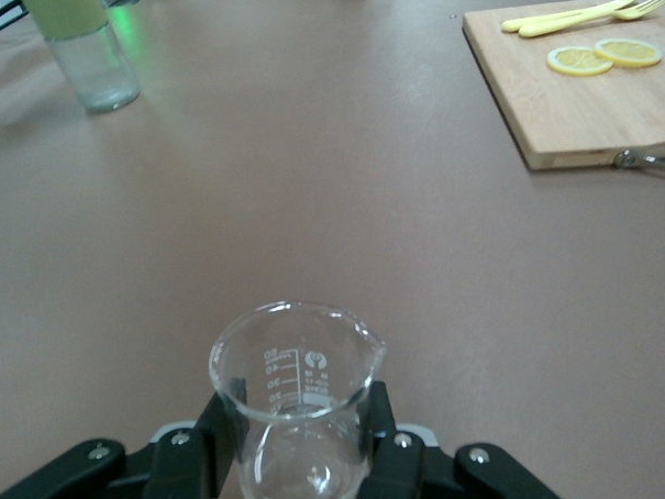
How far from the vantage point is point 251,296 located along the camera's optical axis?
0.274 m

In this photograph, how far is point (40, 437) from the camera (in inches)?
8.77

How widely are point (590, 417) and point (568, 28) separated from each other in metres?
0.442

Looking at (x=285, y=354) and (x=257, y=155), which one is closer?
(x=285, y=354)

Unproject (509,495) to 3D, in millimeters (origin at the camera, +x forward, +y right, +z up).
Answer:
(93, 39, -54)

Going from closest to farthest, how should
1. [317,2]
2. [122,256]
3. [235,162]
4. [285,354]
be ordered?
[285,354]
[122,256]
[235,162]
[317,2]

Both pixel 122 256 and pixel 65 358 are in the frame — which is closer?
pixel 65 358

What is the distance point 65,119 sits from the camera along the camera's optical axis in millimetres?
504

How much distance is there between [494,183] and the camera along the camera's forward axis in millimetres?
323

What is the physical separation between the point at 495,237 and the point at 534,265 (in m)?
0.032

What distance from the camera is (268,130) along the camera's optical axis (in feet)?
1.391

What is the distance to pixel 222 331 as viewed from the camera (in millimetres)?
257

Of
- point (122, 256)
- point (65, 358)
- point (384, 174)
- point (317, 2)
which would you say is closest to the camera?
point (65, 358)

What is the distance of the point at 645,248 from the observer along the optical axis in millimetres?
262

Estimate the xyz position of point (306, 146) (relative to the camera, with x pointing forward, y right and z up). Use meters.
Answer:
(0.394, -0.025, 0.095)

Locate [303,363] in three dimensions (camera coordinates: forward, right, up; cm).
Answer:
(18.4, -1.2, -4.9)

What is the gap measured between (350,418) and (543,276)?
0.170 m

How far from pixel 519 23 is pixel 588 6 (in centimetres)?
10.9

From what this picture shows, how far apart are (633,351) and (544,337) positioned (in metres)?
0.042

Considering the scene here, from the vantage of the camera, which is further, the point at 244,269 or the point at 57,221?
the point at 57,221

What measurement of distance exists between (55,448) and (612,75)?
0.504m

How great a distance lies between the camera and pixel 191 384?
9.22 inches

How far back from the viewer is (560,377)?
211 millimetres
